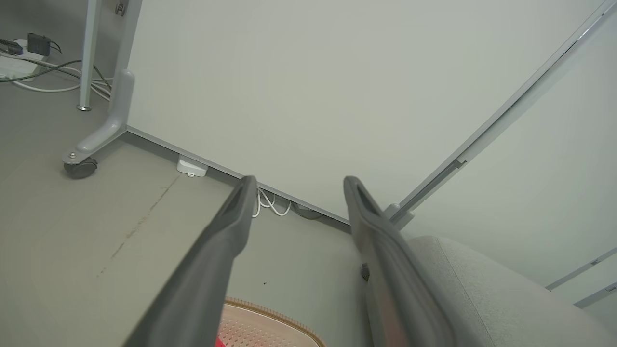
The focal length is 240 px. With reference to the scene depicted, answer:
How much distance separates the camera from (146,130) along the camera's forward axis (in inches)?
27.48

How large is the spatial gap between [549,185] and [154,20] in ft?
4.437

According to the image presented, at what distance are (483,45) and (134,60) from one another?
0.897 meters

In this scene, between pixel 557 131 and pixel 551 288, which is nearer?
pixel 557 131

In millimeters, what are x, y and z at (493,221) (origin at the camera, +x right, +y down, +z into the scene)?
(750, 225, 929)

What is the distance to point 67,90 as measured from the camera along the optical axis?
2.492ft

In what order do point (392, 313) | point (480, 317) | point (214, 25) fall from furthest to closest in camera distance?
point (214, 25)
point (480, 317)
point (392, 313)

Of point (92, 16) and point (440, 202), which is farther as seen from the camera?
point (440, 202)

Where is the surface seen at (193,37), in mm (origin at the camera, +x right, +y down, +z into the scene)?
(-281, -315, 565)

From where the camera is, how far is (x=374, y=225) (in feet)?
0.232

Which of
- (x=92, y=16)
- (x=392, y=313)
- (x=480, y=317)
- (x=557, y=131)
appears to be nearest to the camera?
(x=392, y=313)

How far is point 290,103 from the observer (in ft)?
2.167

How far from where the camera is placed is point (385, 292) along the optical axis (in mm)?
60

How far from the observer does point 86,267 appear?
447 millimetres

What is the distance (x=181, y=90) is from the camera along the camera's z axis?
636 millimetres

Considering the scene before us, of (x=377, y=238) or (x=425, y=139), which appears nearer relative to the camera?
(x=377, y=238)

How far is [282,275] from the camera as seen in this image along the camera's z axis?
2.206 ft

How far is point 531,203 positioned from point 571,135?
0.293 metres

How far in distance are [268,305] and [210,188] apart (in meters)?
0.406

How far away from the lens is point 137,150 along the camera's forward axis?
73.2 cm

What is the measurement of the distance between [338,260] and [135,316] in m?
0.601

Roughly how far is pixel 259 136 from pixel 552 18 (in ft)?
2.713

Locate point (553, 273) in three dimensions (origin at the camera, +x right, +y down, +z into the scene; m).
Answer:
(1.268, 0.560, 1.142)
